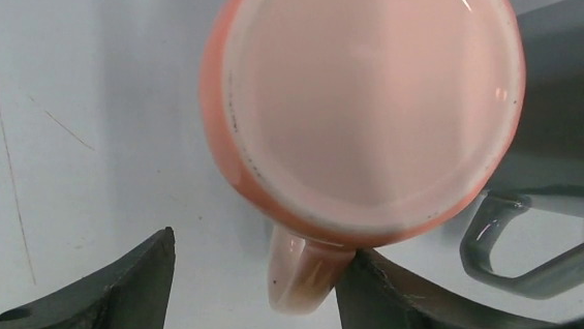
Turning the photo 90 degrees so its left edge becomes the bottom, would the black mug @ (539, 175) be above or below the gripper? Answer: above
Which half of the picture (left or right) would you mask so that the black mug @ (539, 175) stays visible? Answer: left
